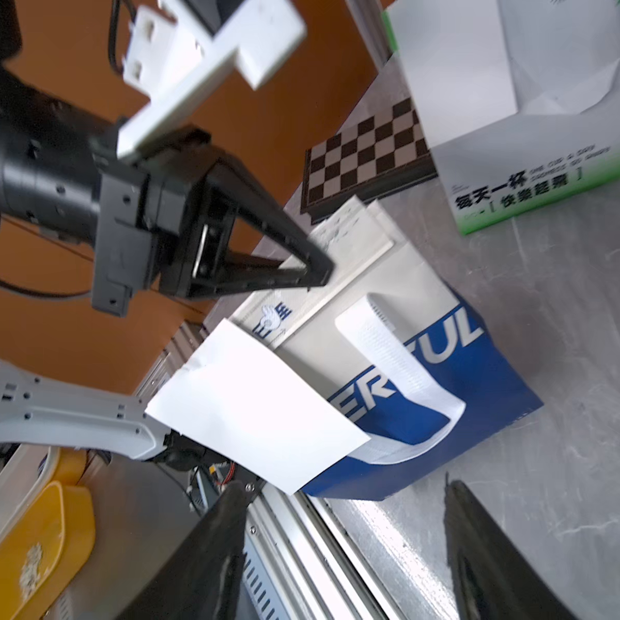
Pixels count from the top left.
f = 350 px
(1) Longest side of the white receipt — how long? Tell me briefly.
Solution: About 12.8 centimeters.
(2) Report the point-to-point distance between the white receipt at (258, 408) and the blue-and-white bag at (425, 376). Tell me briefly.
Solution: Close to 11.9 centimeters.
